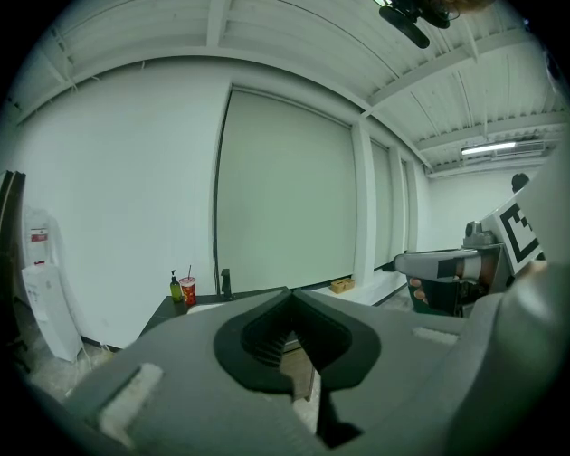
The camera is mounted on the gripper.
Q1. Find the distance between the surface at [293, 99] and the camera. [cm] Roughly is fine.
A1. 111 cm

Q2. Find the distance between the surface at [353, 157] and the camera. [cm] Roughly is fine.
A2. 150 cm

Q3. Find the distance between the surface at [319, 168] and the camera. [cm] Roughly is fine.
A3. 132 cm

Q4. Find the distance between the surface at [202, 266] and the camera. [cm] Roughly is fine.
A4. 79 cm

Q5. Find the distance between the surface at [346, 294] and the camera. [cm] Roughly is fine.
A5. 132 cm

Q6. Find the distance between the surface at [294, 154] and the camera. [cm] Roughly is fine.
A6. 120 cm

